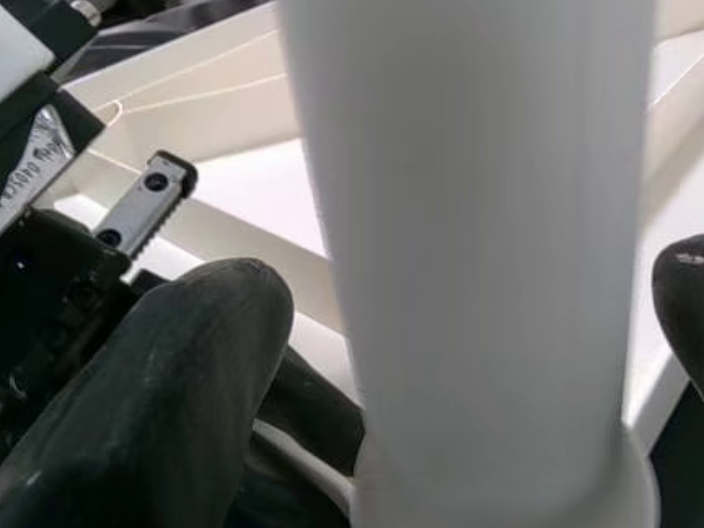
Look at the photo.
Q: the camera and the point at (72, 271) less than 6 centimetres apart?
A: No.
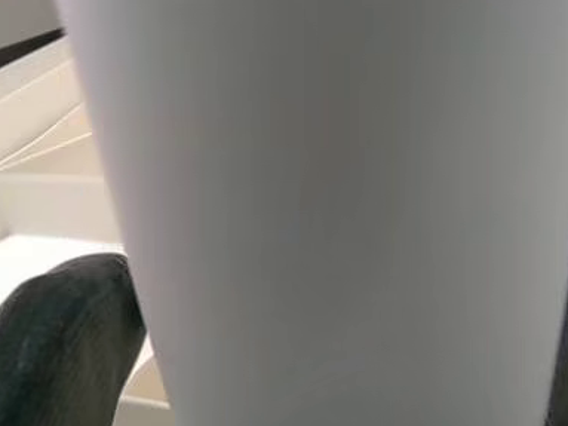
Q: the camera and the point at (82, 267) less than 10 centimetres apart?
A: Yes.
